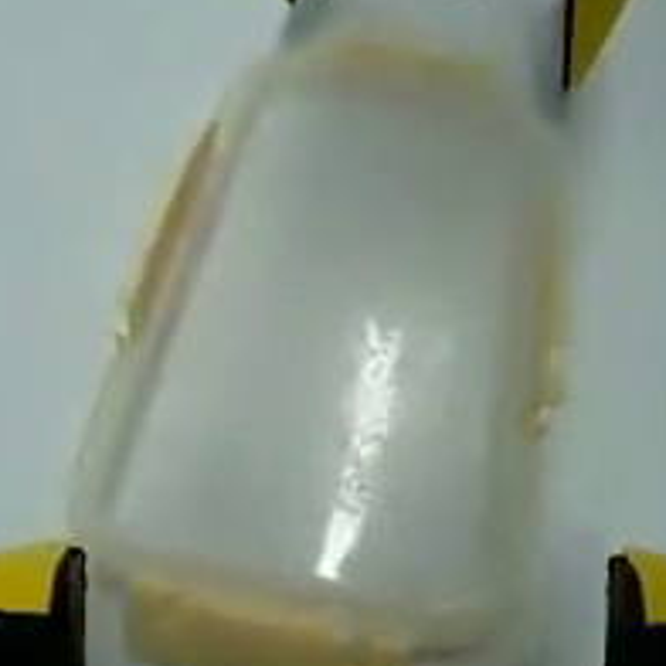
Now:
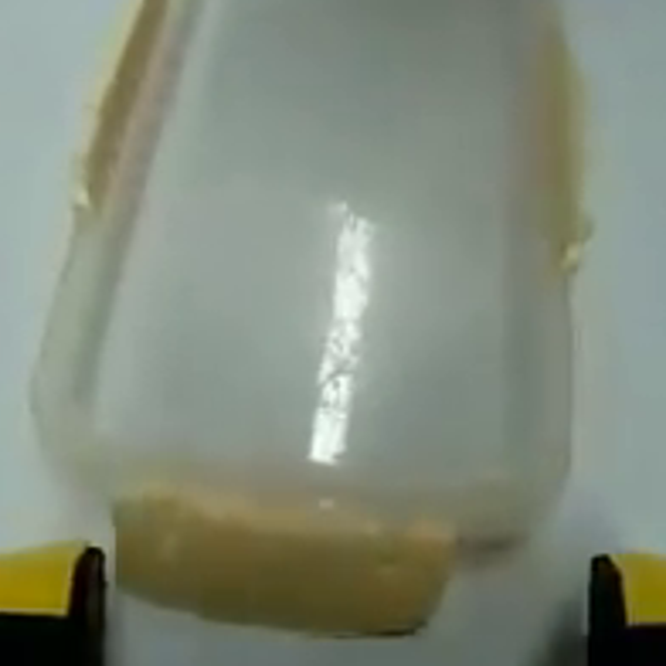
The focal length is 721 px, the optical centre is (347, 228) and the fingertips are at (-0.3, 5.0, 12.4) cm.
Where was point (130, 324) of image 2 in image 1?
[156, 440]
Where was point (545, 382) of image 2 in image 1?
[512, 520]
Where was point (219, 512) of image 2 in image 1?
[213, 609]
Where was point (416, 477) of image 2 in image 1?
[387, 596]
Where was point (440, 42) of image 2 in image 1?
[460, 203]
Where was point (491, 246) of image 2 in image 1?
[477, 402]
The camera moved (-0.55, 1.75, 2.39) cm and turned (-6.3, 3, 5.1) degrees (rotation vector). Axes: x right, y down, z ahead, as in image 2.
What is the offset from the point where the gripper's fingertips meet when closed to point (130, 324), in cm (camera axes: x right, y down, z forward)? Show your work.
Same point in image 1: (156, 440)
Lens distortion: too large to triangulate
Depth by eye ≈ 15.1 cm
Right of the camera ≈ -4.7 cm
Down from the camera ≈ 2.1 cm
Offset = (right, down, depth) - fingertips = (-4.7, 2.1, 15.1) - (-0.3, 5.0, 12.4) = (-4.4, -2.9, 2.7) cm
Would the fingertips close on that exact spot? no
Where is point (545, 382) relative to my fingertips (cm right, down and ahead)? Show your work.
Same point in image 1: (512, 520)
Lens distortion: too large to triangulate
Depth by eye ≈ 15.0 cm
Right of the camera ≈ 4.3 cm
Down from the camera ≈ 3.3 cm
Offset = (right, down, depth) - fingertips = (4.3, 3.3, 15.0) - (-0.3, 5.0, 12.4) = (4.6, -1.7, 2.6) cm
Would the fingertips close on that exact spot? no
